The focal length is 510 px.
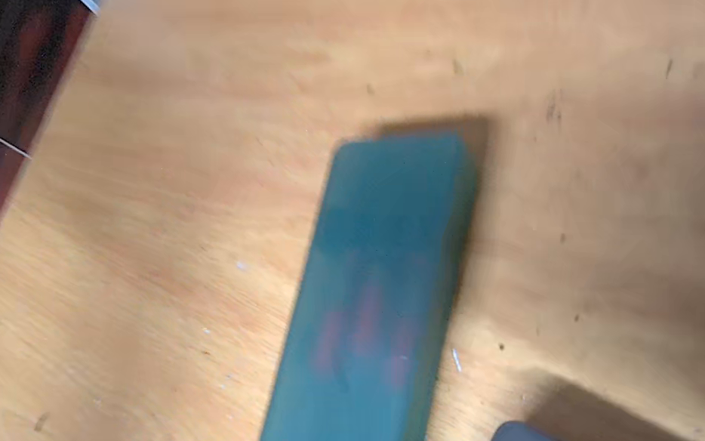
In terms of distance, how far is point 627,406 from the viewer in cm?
19.3

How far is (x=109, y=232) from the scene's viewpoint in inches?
14.52

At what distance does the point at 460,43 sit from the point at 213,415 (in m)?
0.231

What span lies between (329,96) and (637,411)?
0.728 ft

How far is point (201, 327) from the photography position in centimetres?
29.2

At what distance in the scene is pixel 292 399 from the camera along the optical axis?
8.82 inches

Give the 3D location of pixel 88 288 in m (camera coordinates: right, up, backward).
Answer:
(-0.197, -0.047, -0.354)

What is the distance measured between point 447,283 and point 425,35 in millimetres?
145

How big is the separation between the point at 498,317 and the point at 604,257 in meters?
0.046

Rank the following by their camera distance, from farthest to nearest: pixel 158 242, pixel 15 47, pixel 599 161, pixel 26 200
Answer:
1. pixel 15 47
2. pixel 26 200
3. pixel 158 242
4. pixel 599 161

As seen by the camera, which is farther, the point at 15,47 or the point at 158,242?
the point at 15,47

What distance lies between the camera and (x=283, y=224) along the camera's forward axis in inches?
11.73

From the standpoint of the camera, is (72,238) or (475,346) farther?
(72,238)

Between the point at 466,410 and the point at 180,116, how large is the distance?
0.942 feet

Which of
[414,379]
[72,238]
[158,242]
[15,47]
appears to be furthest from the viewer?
[15,47]

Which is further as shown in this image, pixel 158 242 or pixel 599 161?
pixel 158 242

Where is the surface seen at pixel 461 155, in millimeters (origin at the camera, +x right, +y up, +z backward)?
(46, 24, -239)

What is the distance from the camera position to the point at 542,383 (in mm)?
208

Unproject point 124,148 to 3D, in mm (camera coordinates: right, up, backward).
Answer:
(-186, 53, -402)

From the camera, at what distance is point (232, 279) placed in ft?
0.973

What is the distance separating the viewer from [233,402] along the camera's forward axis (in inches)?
10.32

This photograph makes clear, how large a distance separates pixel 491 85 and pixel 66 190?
347 millimetres

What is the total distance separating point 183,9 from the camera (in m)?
0.438
